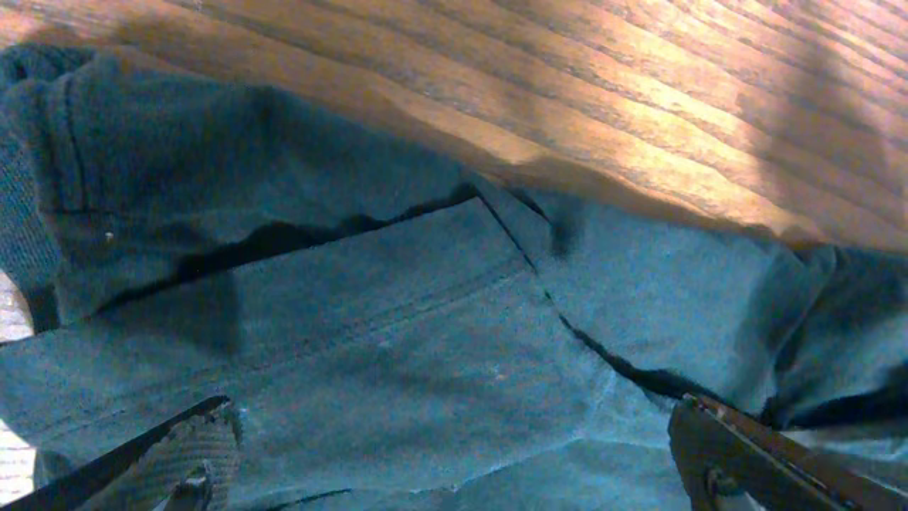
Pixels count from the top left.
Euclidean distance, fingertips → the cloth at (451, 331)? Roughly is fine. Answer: 4 centimetres
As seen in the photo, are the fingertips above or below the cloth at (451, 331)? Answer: below
